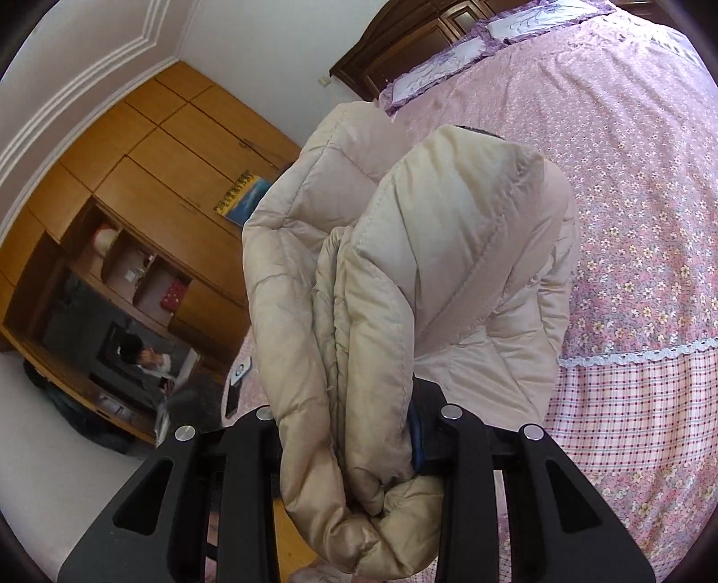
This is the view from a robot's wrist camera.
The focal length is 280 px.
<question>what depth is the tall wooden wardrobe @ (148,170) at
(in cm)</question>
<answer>152.7 cm</answer>
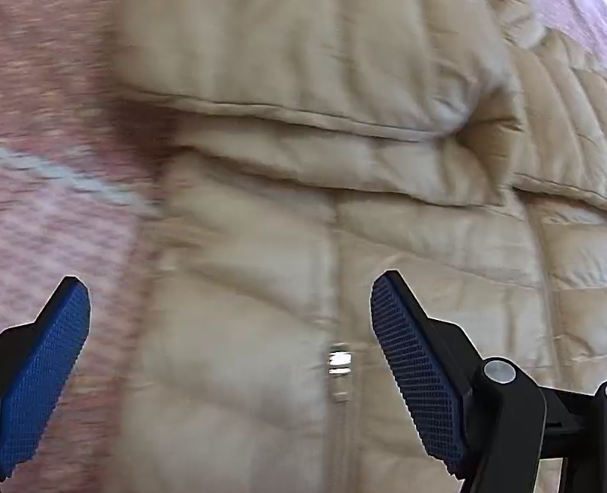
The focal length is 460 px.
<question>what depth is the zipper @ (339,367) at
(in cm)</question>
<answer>19.0 cm</answer>
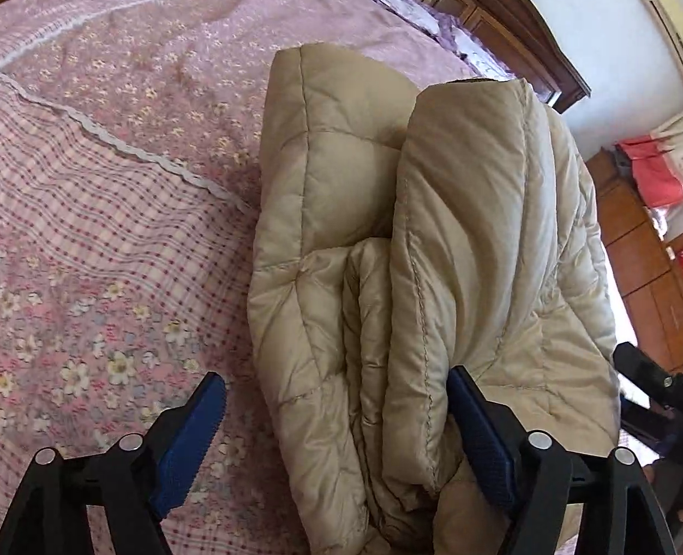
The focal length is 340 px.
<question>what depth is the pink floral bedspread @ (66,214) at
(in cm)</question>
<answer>11.1 cm</answer>
